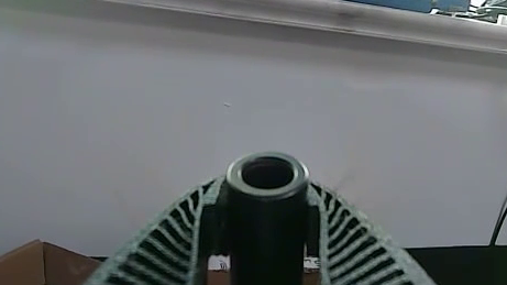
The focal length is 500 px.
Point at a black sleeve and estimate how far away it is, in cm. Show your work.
Position in the image: (266, 259)
Endpoints: (223, 231), (307, 233)
Size in the image = sqrt((307 - 223)^2 + (233 - 231)^2) = 84 px
Physical size: about 2.1 cm
Distance from the camera = focal length * physical size / size in the image = 500 * 2.1 / 84 = 12.5 cm
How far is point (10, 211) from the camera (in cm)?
45.9
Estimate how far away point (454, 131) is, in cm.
58.5
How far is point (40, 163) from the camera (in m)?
0.456
